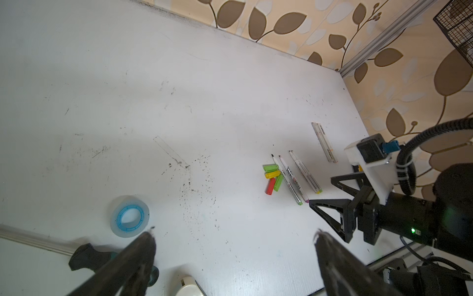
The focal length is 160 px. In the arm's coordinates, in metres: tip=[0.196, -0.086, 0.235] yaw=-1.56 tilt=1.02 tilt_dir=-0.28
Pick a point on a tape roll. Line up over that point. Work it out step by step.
Tape roll: at (125, 228)
Going straight down, the gripper lands at: (177, 242)
Gap right in the image ≈ -0.079 m
Gap up in the image ≈ 0.018 m
Image right, in the arm's axes = (cos(yaw), sin(yaw)) = (cos(-1.56), sin(-1.56)) = (0.011, -1.000)
Image up, in the arm's axes = (-sin(yaw), cos(yaw)) = (1.000, 0.011)
Move = gap right × image right + gap up × image up = -0.079 × (0.011, -1.000) + 0.018 × (1.000, 0.011) = (0.017, 0.079) m
New position = tip + move = (0.196, -0.086) + (0.017, 0.079) = (0.213, -0.007) m
Distance to move = √(0.017² + 0.079²) = 0.081 m
Already lined up (within 0.02 m)? 0.081 ≥ 0.02, so no
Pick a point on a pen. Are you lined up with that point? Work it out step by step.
Pen: at (284, 164)
Going straight down, the gripper lands at: (177, 242)
Gap right in the image ≈ 0.247 m
Gap up in the image ≈ 0.168 m
Image right, in the arm's axes = (cos(yaw), sin(yaw)) = (cos(-1.56), sin(-1.56)) = (0.011, -1.000)
Image up, in the arm's axes = (-sin(yaw), cos(yaw)) = (1.000, 0.011)
Move = gap right × image right + gap up × image up = 0.247 × (0.011, -1.000) + 0.168 × (1.000, 0.011) = (0.171, -0.245) m
New position = tip + move = (0.196, -0.086) + (0.171, -0.245) = (0.367, -0.331) m
Distance to move = √(0.171² + (-0.245)²) = 0.299 m
Lined up (within 0.02 m)? 0.299 ≥ 0.02, so no
